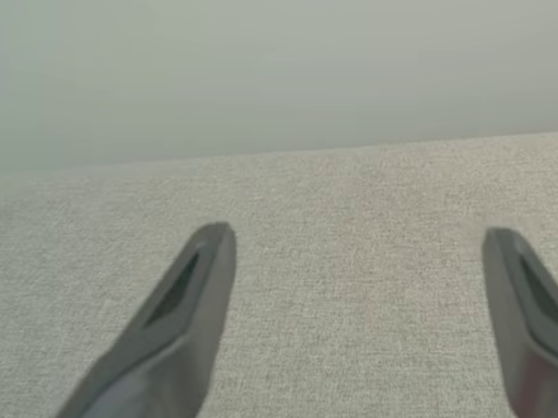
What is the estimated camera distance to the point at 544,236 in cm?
35.3

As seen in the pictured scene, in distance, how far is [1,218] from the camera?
1.638 ft

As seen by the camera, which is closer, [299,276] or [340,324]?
[340,324]

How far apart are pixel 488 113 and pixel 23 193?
473mm

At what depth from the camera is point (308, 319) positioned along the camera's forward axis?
0.33 metres

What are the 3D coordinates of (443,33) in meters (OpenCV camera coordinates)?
(0.172, -0.184, 0.632)

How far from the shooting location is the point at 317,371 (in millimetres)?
303

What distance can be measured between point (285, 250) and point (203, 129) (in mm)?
424

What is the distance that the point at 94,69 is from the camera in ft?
2.52

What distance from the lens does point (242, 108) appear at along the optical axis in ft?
2.45

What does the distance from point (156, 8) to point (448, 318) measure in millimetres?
525

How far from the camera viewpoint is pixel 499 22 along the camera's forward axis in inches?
24.01

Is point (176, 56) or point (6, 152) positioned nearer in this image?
point (176, 56)

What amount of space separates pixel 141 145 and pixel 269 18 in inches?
10.06

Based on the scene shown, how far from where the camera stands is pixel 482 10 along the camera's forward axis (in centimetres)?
60.8

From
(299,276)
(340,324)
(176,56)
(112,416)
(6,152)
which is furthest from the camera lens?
(6,152)

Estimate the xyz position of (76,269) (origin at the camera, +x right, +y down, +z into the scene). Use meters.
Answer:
(-0.129, 0.038, 0.415)

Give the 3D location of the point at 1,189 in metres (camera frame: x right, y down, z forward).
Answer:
(-0.235, -0.017, 0.553)

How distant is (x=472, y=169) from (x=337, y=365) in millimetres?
202

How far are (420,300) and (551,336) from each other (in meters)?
0.25

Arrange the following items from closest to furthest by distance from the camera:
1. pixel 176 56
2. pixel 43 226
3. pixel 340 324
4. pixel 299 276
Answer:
1. pixel 340 324
2. pixel 299 276
3. pixel 43 226
4. pixel 176 56

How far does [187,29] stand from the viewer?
704mm
